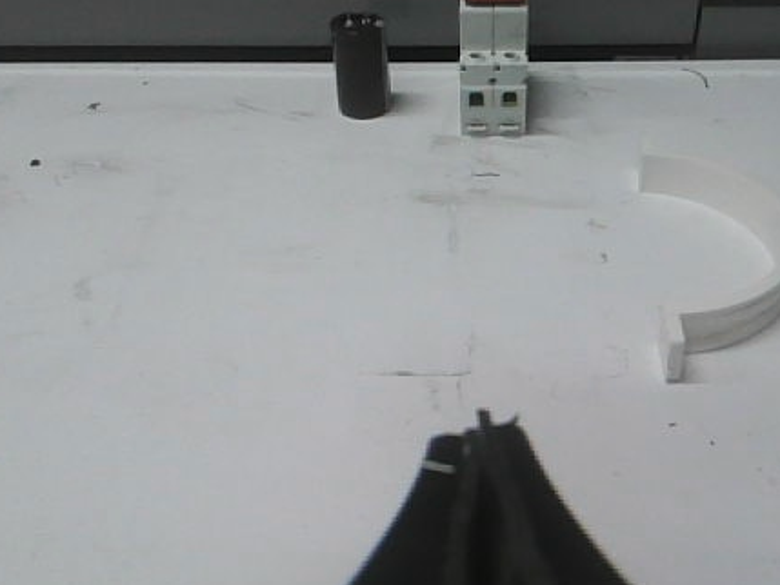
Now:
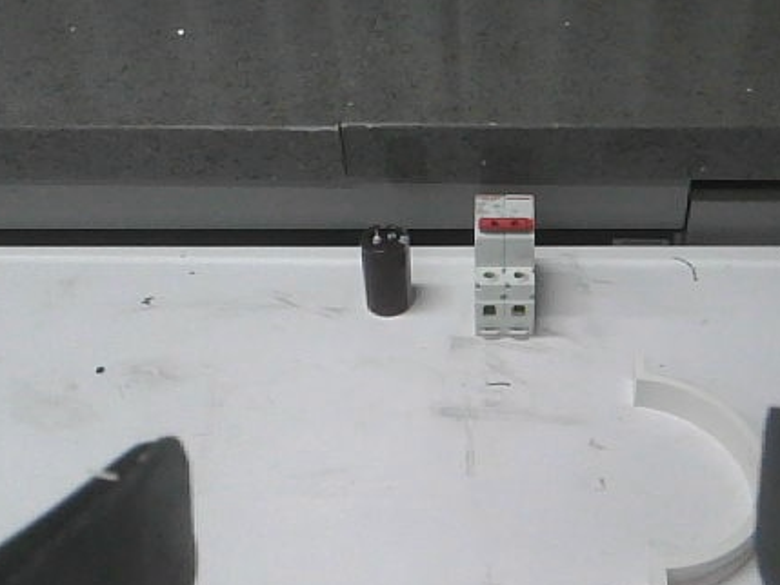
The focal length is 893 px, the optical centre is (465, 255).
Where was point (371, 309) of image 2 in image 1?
[345, 112]
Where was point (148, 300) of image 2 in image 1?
[94, 106]
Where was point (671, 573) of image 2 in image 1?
[686, 321]
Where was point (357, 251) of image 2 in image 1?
[330, 63]
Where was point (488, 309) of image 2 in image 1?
[475, 98]
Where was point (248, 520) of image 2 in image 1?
[195, 291]
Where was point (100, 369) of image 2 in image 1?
[35, 162]
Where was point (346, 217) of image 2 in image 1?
[317, 29]
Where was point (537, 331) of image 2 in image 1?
[530, 129]
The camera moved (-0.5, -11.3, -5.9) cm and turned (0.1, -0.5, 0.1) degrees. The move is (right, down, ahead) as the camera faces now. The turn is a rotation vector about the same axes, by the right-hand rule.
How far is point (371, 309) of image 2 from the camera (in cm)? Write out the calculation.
Match in image 1: (345, 112)
Lens distortion: small
Corrected for the turn = (345, 112) rotated by (-0.1, 0.5, -0.1) degrees = (353, 114)
Disparity in y = 114 − 309 = -195 px
Pixels from centre = 114 − 255 = -141 px
Depth = (focal length × move down − pixels from centre × move ahead) / disparity = (893 × (-11.3) − (-141) × (-5.9)) / (-195) = (-10090.9 − 831.9) / (-195) = -10922.8 / (-195) = 56.0 cm
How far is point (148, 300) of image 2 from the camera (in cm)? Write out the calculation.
Match in image 1: (94, 106)
Lens distortion: small
Corrected for the turn = (94, 106) rotated by (-0.1, 0.5, -0.1) degrees = (103, 109)
Disparity in y = 109 − 300 = -191 px
Pixels from centre = 109 − 255 = -146 px
Depth = (focal length × move down − pixels from centre × move ahead) / disparity = (893 × (-11.3) − (-146) × (-5.9)) / (-191) = (-10090.9 − 861.4) / (-191) = -10952.3 / (-191) = 57.3 cm
